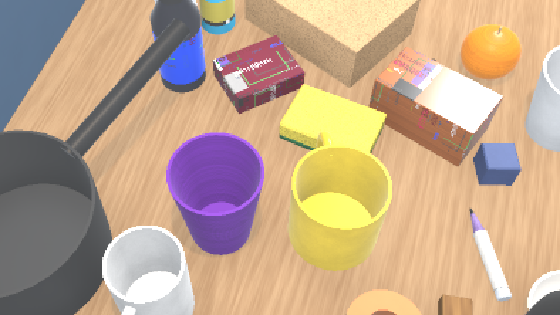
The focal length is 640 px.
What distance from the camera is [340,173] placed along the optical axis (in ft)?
2.076

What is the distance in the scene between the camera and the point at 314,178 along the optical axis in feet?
2.073

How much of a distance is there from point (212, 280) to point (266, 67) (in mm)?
253

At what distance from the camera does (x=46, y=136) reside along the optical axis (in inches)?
22.90

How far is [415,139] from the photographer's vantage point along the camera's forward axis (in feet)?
2.306

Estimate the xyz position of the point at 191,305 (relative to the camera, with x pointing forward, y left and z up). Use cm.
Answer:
(57.6, 8.2, -13.5)

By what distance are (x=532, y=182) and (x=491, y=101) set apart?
9.5 cm

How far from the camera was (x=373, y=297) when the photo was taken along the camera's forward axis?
0.588 m

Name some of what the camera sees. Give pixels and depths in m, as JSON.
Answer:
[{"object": "cup", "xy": [216, 188], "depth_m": 0.634}, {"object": "box", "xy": [434, 105], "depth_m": 0.660}]

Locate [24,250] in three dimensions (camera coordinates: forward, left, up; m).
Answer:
(0.614, 0.256, -0.094)

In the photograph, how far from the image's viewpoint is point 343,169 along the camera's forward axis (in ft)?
2.054

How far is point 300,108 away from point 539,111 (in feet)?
0.782

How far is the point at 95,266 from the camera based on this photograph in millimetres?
574

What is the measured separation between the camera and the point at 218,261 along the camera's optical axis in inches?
24.45
